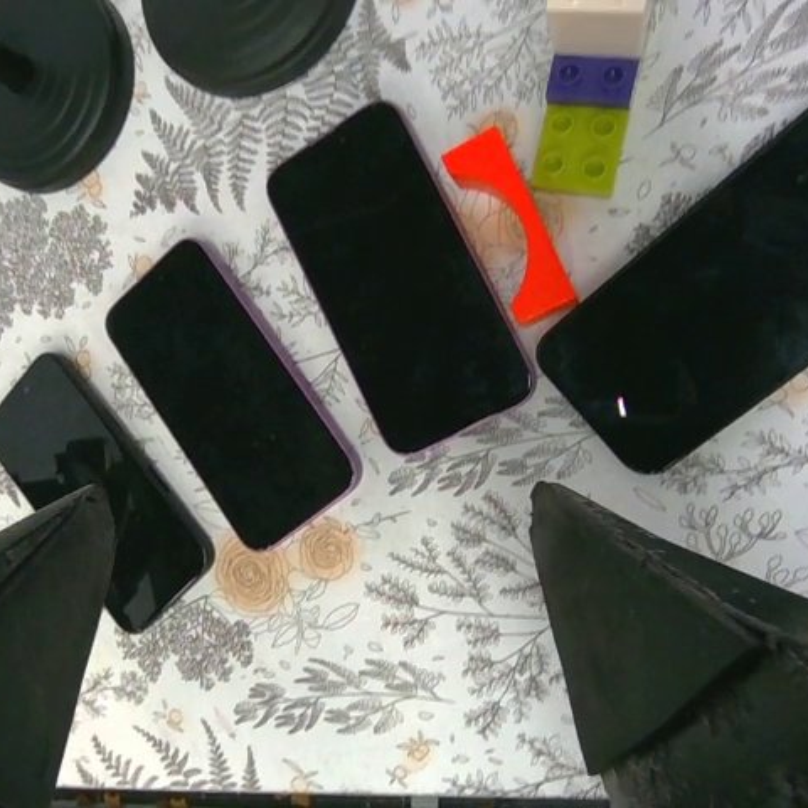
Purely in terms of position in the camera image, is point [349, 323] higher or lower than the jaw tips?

Higher.

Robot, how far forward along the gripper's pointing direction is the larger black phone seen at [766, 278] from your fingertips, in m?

0.126m.

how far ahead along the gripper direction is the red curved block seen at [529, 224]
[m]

0.153m.

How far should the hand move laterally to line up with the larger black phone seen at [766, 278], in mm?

Right by 162mm.

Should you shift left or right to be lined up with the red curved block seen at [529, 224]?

Right.

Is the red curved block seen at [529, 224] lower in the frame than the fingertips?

No.

